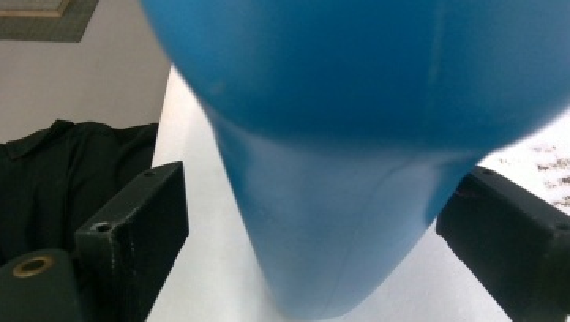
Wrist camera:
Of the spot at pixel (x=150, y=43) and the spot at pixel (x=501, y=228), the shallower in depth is the spot at pixel (x=501, y=228).
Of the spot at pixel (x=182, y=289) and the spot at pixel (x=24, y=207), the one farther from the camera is the spot at pixel (x=24, y=207).
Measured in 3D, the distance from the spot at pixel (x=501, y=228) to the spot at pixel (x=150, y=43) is 126.9 cm.
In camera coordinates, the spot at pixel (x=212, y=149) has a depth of 20.7 cm.
